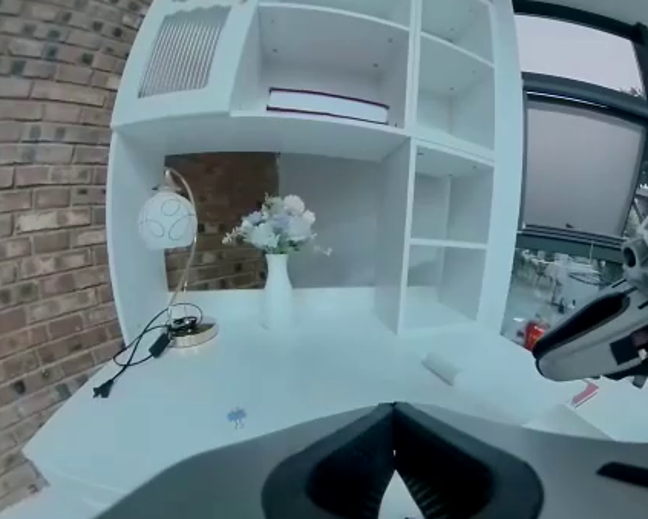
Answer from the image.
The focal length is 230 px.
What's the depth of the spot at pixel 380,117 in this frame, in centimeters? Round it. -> 49 cm
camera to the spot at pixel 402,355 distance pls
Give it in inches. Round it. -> 18 in
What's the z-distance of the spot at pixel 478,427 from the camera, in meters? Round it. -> 0.06 m
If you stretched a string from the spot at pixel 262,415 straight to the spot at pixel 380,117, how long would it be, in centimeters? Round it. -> 63 cm
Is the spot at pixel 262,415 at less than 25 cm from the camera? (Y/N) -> N
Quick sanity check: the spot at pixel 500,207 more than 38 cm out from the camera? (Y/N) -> Y
